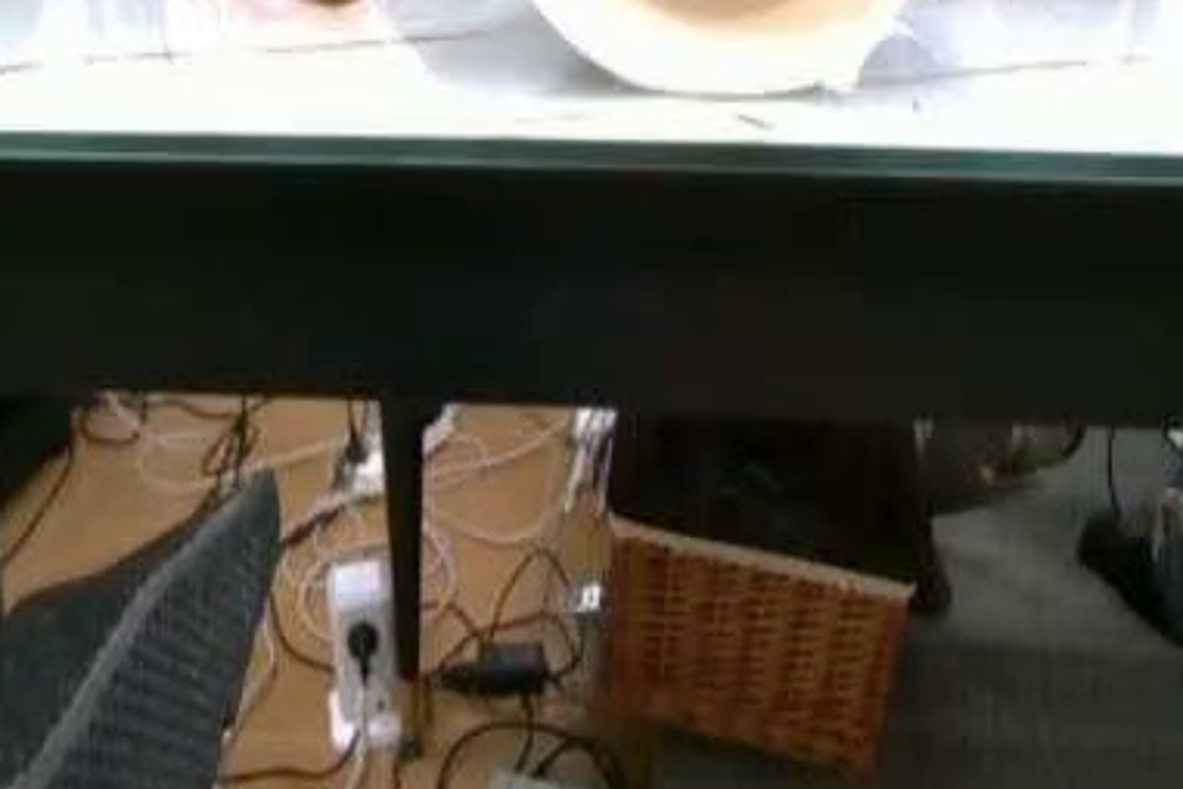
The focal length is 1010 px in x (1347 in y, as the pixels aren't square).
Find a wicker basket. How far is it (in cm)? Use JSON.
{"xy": [743, 644], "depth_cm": 102.6}
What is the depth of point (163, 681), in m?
0.09
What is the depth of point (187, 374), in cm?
21.6
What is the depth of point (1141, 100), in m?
0.20
